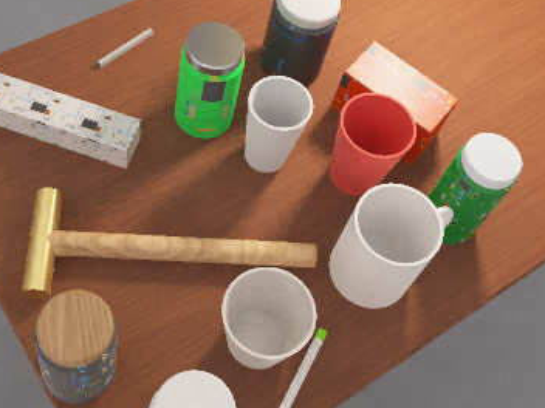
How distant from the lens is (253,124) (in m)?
0.864

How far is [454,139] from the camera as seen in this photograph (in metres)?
1.006

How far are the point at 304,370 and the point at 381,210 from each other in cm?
17.9

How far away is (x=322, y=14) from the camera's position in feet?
2.944

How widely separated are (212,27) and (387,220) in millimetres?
272

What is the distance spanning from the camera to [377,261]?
800 millimetres

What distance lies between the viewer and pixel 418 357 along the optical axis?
1.597 m

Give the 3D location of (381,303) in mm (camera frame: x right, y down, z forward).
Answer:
(111, 101, 880)

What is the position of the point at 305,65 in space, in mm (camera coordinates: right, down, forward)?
(38, -159, 959)

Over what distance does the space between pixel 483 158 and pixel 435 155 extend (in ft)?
0.548

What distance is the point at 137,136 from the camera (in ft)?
2.997

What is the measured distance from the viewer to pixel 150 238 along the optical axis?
0.858 metres

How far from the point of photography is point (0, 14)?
70.70 inches

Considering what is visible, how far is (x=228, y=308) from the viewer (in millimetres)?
808

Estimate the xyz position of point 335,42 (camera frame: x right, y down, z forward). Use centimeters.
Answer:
(7.9, -20.3, 104.6)

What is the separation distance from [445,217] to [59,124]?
0.413 meters
